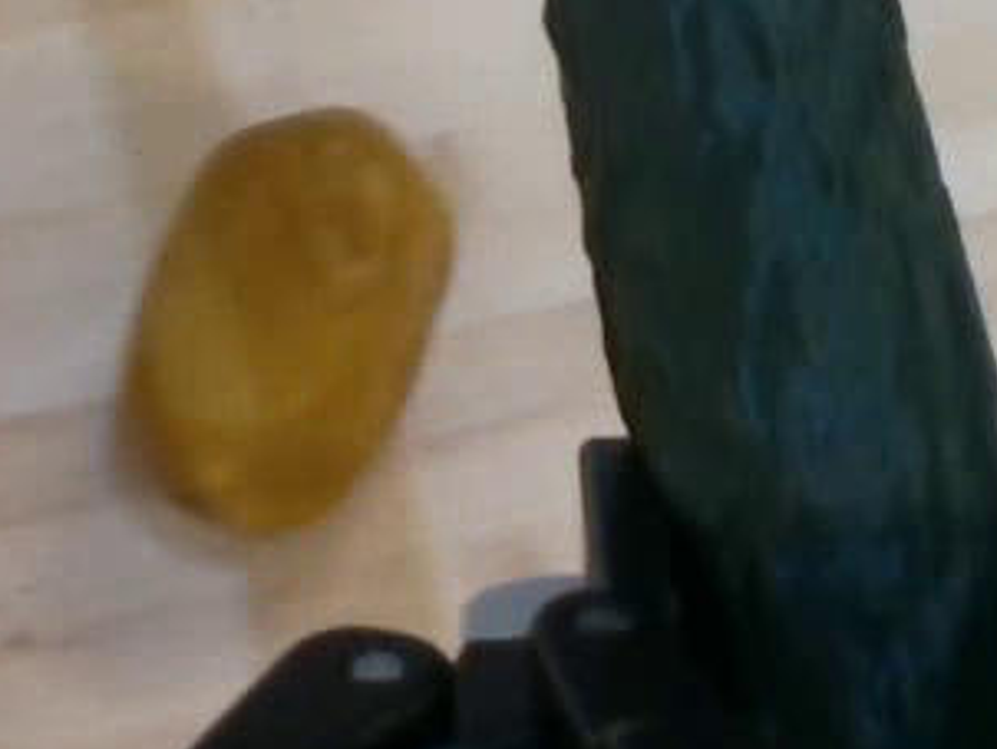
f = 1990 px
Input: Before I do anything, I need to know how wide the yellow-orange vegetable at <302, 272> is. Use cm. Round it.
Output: about 6 cm
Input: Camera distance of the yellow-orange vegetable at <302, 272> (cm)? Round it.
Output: about 39 cm
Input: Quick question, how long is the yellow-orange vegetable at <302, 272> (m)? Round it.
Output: about 0.09 m
